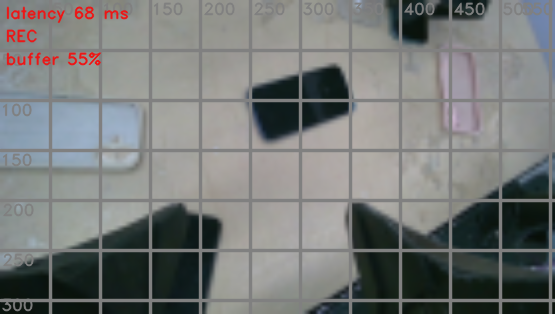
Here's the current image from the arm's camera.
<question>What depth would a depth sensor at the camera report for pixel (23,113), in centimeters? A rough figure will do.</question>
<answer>28</answer>
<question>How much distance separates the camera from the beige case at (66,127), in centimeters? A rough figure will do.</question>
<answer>29</answer>
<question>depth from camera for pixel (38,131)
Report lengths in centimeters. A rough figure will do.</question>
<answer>28</answer>
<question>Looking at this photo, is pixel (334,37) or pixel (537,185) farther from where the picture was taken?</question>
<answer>pixel (537,185)</answer>
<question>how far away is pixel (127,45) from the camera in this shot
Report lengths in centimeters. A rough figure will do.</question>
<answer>32</answer>
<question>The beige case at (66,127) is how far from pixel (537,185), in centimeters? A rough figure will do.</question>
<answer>72</answer>
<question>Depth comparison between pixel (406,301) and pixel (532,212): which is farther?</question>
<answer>pixel (532,212)</answer>
